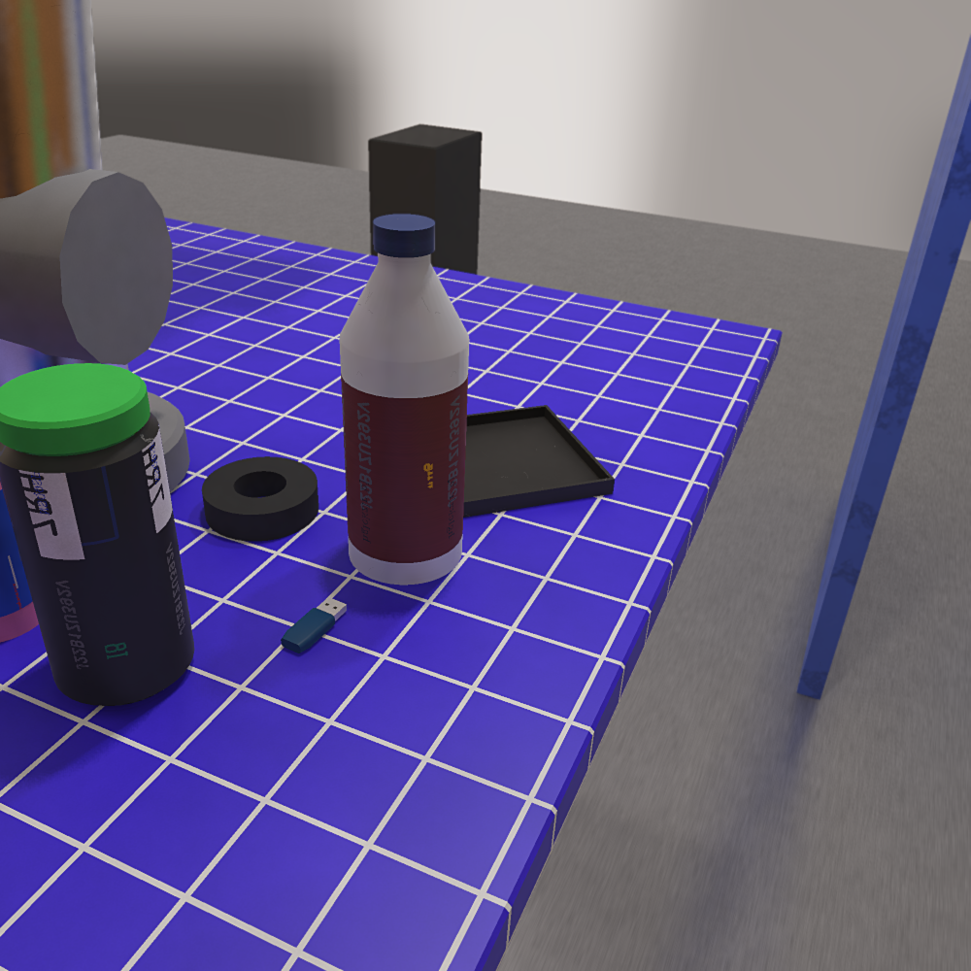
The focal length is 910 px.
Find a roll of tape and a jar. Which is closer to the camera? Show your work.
Roll of tape: at (260, 512), depth ≈ 53.6 cm
Jar: at (95, 530), depth ≈ 37.0 cm
Compare the depths: 37.0 < 53.6
Closer: jar
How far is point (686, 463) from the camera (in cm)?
64.7
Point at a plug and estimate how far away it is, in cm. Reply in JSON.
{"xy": [313, 625], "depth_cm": 46.8}
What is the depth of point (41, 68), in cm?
46.0
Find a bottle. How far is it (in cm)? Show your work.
Position in the image: (404, 412)
Opposite edges: (404, 214), (404, 584)
Span in pixels = 584 - 214 = 370 px
True span ≈ 19.9 cm
Depth = focal length · true span / span in pixels = 910 · 19.9 / 370 = 48.9 cm
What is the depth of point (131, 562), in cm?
38.6
